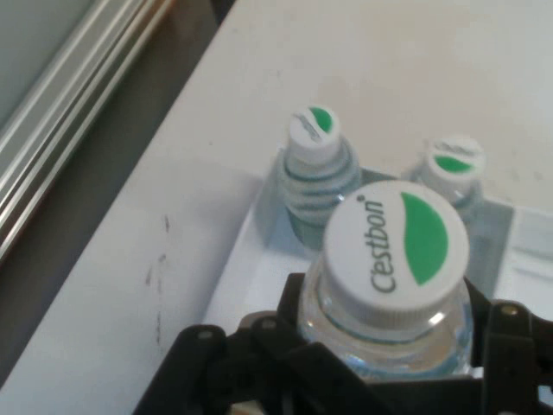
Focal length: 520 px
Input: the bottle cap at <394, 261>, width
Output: 3.4 cm
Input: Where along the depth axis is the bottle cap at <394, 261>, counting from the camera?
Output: 12.5 cm
